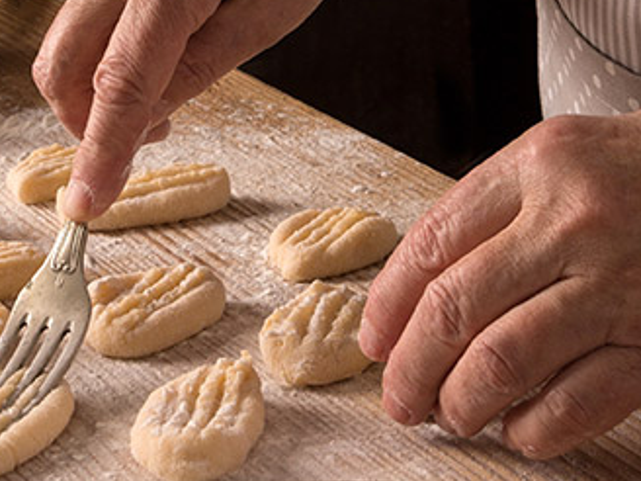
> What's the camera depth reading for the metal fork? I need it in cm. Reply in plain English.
Maybe 92.1 cm.
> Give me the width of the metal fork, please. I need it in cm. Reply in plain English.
I'd say 2.8 cm.
